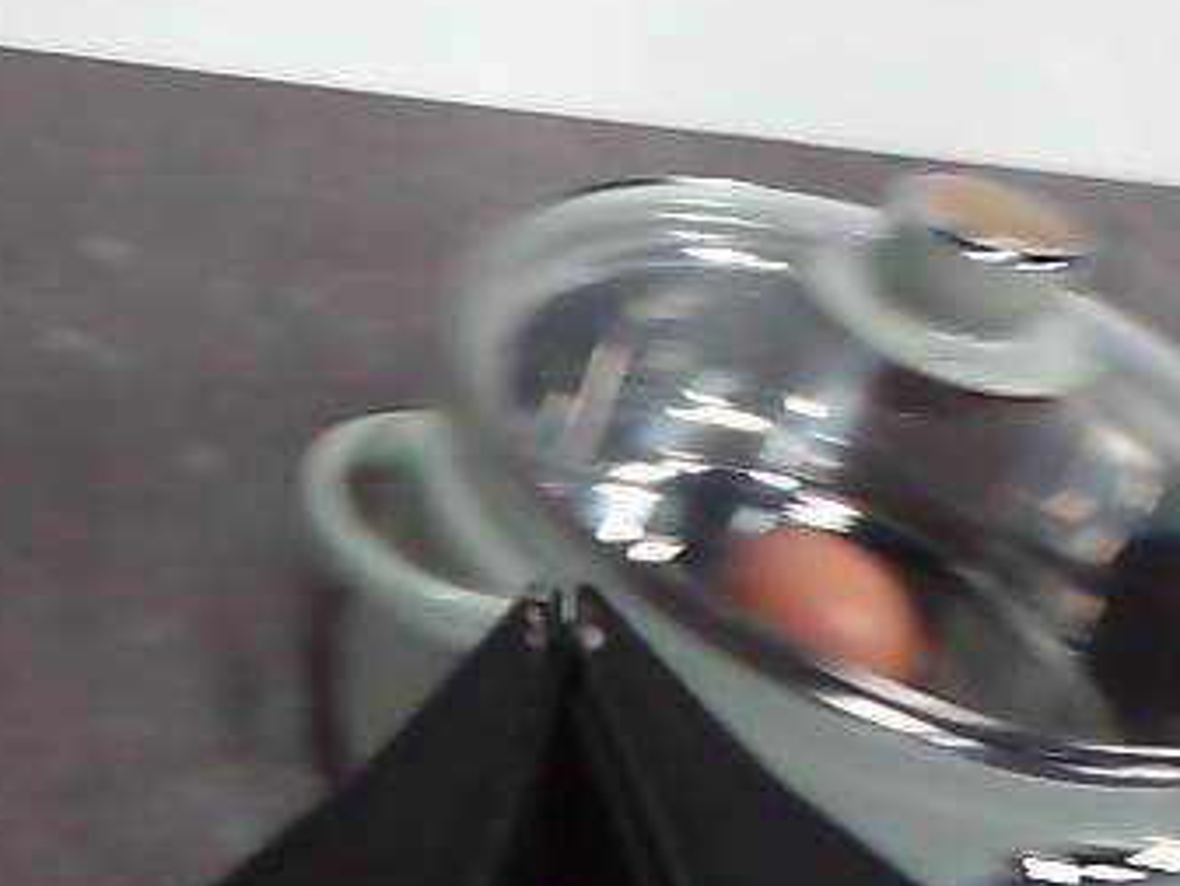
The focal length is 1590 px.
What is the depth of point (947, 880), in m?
0.301
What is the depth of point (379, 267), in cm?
68.6
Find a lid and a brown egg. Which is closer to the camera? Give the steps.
Lid: at (1045, 551), depth ~ 46.5 cm
Brown egg: at (821, 586), depth ~ 41.0 cm
Depths: 41.0 < 46.5
Answer: brown egg
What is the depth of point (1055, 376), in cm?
35.9
